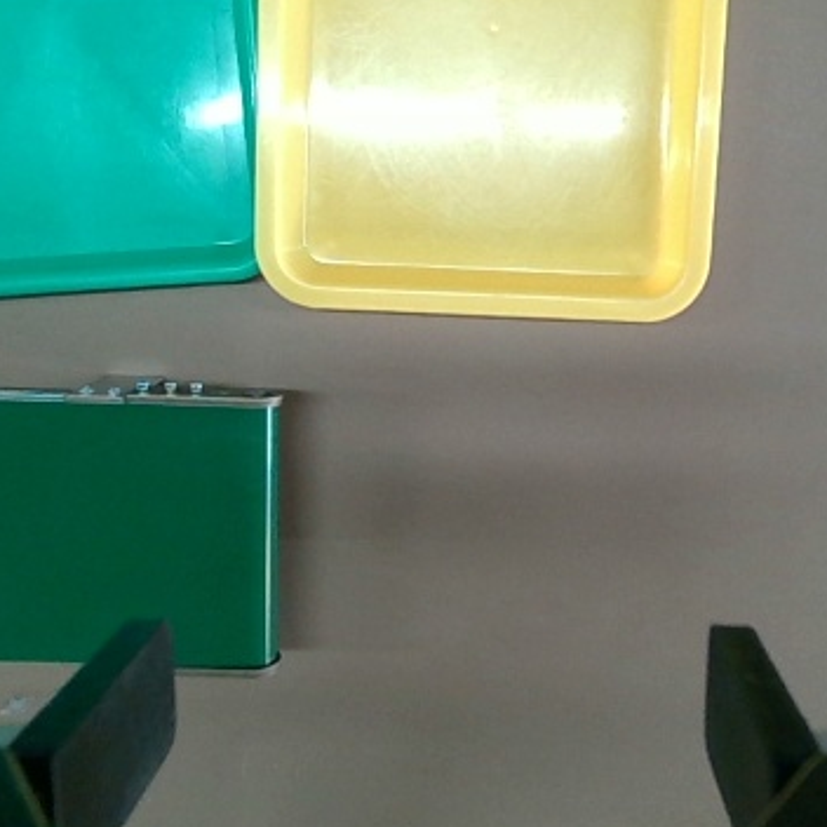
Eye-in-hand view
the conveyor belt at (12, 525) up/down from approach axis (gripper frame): 3.7 inches down
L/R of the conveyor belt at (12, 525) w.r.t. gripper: Left
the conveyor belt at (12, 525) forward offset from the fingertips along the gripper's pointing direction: 12.8 inches
